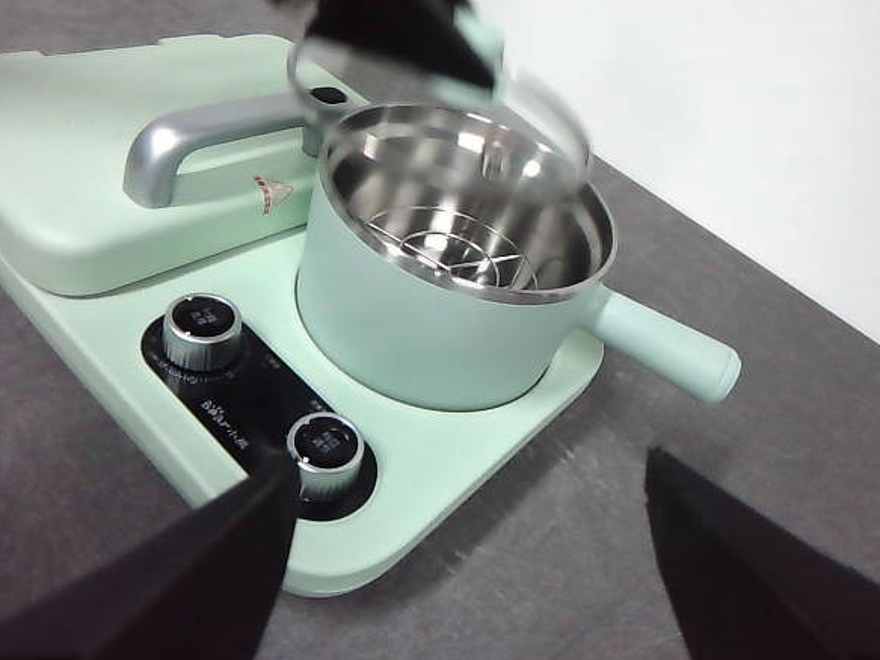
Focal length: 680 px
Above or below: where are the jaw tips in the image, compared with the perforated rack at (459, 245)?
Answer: below
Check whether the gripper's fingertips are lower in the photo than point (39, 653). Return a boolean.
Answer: false
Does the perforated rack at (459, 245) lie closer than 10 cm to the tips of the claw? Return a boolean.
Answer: false
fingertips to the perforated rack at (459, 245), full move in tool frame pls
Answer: 0.8 cm to the left; 3.7 cm down; 28.3 cm forward
